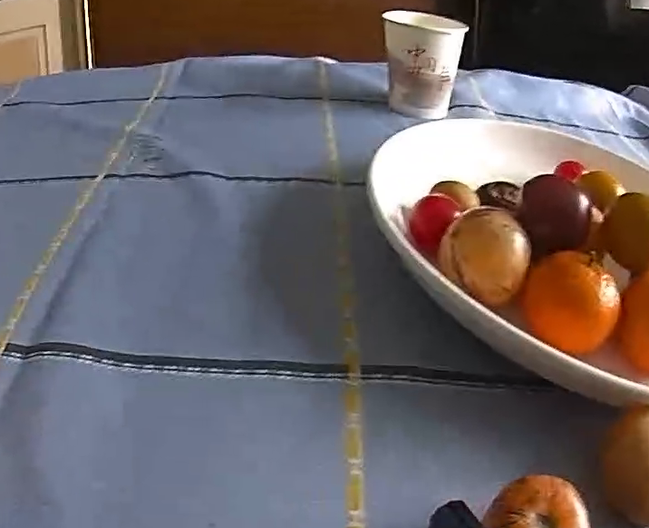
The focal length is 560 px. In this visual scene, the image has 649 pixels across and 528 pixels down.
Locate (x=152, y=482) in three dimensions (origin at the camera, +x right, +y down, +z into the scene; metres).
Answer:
(-0.059, 0.076, 0.178)

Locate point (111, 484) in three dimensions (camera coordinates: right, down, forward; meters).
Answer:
(-0.074, 0.077, 0.175)

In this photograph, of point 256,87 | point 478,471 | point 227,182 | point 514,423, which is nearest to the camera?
point 478,471

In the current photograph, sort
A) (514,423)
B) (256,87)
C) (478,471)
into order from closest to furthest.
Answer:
(478,471)
(514,423)
(256,87)

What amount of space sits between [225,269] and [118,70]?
400 mm

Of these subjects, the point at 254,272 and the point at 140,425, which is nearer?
the point at 140,425

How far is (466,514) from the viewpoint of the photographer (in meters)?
0.104

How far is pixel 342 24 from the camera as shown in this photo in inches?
48.27

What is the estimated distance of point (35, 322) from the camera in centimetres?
23.7

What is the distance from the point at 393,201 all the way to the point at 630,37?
1.262 metres

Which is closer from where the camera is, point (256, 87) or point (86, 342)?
point (86, 342)

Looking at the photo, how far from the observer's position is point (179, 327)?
0.796 feet

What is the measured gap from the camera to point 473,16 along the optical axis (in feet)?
4.008

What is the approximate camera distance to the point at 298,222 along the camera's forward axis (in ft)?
1.047

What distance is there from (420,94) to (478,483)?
1.178 feet

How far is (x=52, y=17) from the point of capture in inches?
42.23

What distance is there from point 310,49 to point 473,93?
807 millimetres

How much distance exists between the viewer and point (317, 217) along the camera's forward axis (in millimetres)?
326

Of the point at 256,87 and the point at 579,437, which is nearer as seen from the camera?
the point at 579,437

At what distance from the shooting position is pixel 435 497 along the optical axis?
0.604 feet

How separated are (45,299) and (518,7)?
1.221 metres

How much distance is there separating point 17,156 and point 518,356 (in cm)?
37.7

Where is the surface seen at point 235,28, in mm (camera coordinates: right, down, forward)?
(-180, -550, 1206)
